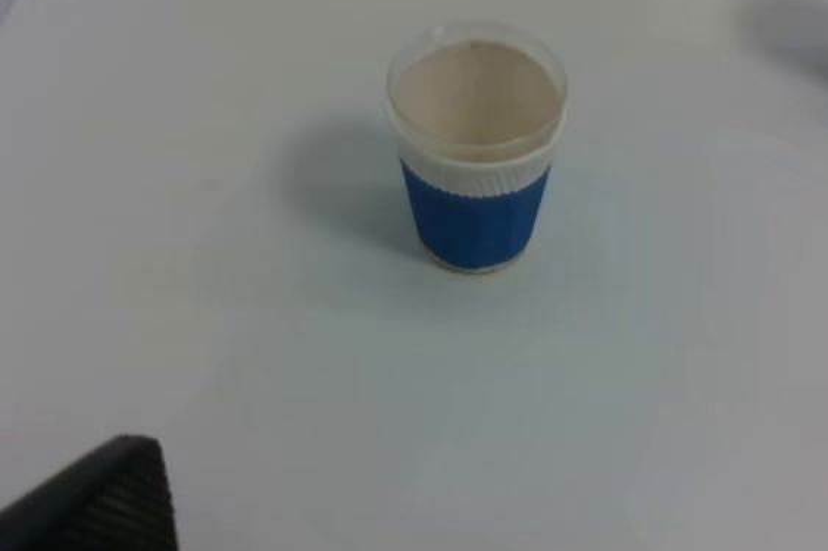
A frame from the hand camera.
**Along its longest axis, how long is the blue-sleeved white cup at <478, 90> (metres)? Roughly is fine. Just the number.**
0.11

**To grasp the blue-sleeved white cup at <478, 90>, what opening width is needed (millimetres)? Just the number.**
62

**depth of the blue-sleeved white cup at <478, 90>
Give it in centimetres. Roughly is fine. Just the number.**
38

